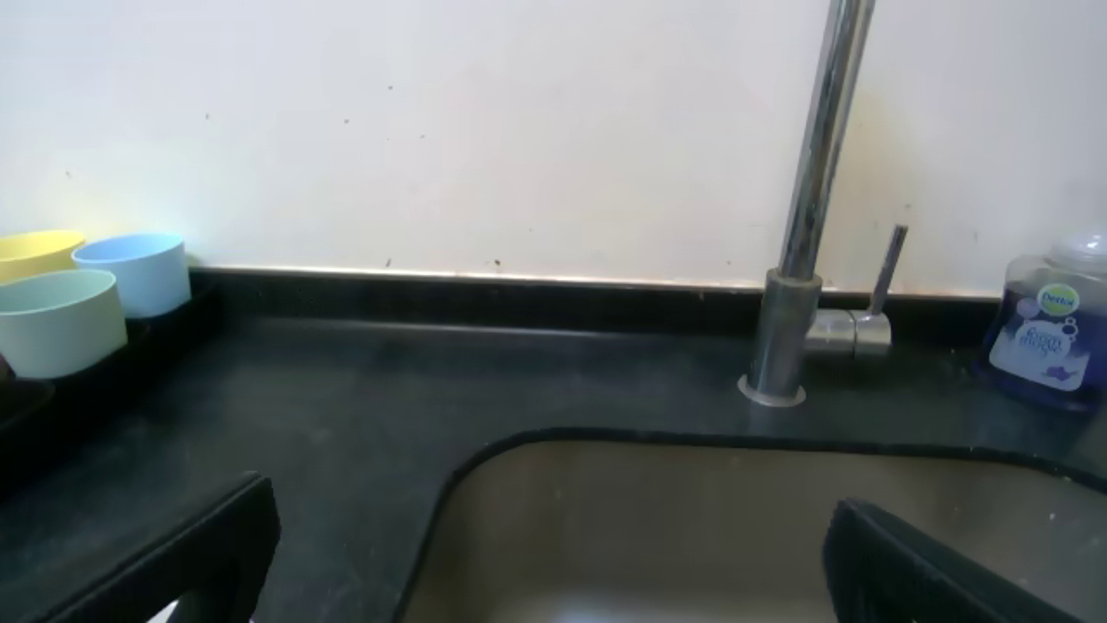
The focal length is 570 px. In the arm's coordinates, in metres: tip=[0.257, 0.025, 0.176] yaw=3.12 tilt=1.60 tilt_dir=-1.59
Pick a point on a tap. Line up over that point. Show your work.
Tap: pixel (813, 173)
Spot straight below the gripper: below the picture
Offset right in the picture ≈ 0.168 m
Offset up in the picture ≈ 0.311 m
Picture right, in the arm's axes = (cos(yaw), sin(yaw)) = (cos(3.12), sin(3.12)) = (-1.000, 0.022)
Picture up, in the arm's axes = (-sin(yaw), cos(yaw)) = (-0.022, -1.000)
Move = offset right * picture right + offset up * picture up = 0.168 * (-1.000, 0.022) + 0.311 * (-0.022, -1.000) = (-0.175, -0.307) m
Target = tip + move = (0.257, 0.025) + (-0.175, -0.307) = (0.082, -0.282) m
Length of the move = sqrt((-0.175)^2 + (-0.307)^2) = 0.353 m
Lined up before moving (within 0.02 m)? 0.353 >= 0.02, so no
